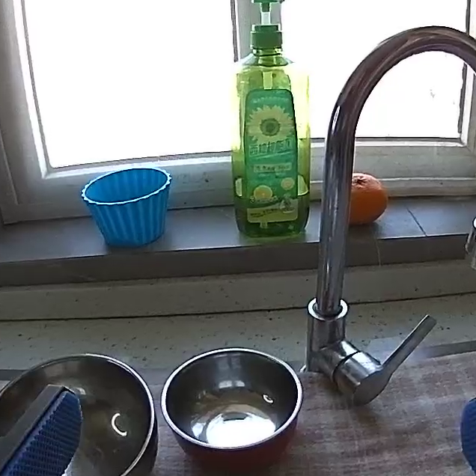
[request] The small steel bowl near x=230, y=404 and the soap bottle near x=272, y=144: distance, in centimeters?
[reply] They're about 27.5 centimeters apart.
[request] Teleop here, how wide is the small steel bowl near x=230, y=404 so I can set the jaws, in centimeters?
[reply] I'd say 10.9 centimeters.
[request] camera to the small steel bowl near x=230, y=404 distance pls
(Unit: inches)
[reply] Around 15.3 inches.
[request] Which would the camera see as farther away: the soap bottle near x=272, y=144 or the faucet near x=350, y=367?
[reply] The more distant is the soap bottle.
